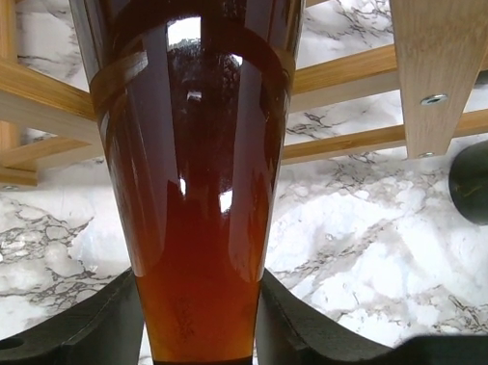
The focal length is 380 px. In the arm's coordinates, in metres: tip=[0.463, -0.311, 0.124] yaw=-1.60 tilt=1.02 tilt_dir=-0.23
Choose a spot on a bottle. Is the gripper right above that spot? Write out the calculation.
Bottle: pixel (189, 67)
Where the gripper would land: (198, 274)
Gap right in the image ≈ -0.022 m
Gap up in the image ≈ 0.044 m
Image right, in the arm's axes = (cos(yaw), sin(yaw)) = (cos(-1.60), sin(-1.60)) = (-0.029, -1.000)
Image up, in the arm's axes = (-sin(yaw), cos(yaw)) = (1.000, -0.029)
Move = gap right × image right + gap up × image up = -0.022 × (-0.029, -1.000) + 0.044 × (1.000, -0.029) = (0.045, 0.021) m
New position = tip + move = (0.463, -0.311) + (0.045, 0.021) = (0.508, -0.290) m
Distance to move = √(0.045² + 0.021²) = 0.050 m
Lined up (within 0.02 m)? 0.050 ≥ 0.02, so no
